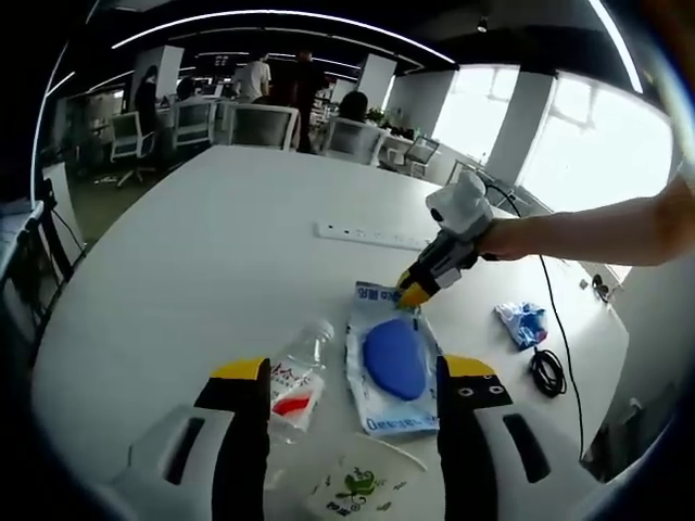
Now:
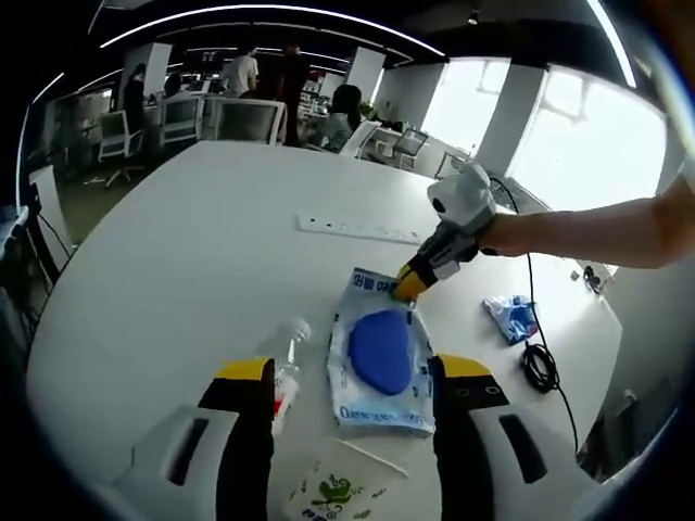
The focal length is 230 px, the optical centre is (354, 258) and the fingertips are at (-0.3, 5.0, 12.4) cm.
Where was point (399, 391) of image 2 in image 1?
[417, 395]
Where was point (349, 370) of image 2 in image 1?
[368, 380]
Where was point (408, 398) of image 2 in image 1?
[426, 401]
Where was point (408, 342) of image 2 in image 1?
[418, 348]
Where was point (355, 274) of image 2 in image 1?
[358, 287]
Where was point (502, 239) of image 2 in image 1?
[501, 243]
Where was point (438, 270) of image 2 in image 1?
[439, 279]
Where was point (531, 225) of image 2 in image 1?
[530, 228]
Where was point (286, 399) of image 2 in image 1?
[313, 397]
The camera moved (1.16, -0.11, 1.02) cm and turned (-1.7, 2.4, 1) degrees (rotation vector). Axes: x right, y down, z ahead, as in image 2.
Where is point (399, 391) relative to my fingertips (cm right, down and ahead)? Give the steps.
Match in image 1: (417, 395)
Lens distortion: too large to triangulate
Depth by eye ≈ 21.0 cm
Right of the camera ≈ 4.7 cm
Down from the camera ≈ 14.0 cm
From the fingertips = (right, down, depth) − fingertips = (4.7, 14.0, 21.0) − (-0.3, 5.0, 12.4) = (5.0, 9.0, 8.6) cm
If I closed now, would that point be between the fingertips? no
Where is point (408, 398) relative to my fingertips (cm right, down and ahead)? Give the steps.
Match in image 1: (426, 401)
Lens distortion: too large to triangulate
Depth by eye ≈ 20.9 cm
Right of the camera ≈ 5.9 cm
Down from the camera ≈ 15.1 cm
From the fingertips = (right, down, depth) − fingertips = (5.9, 15.1, 20.9) − (-0.3, 5.0, 12.4) = (6.2, 10.1, 8.5) cm
If I closed now, would that point be between the fingertips? no
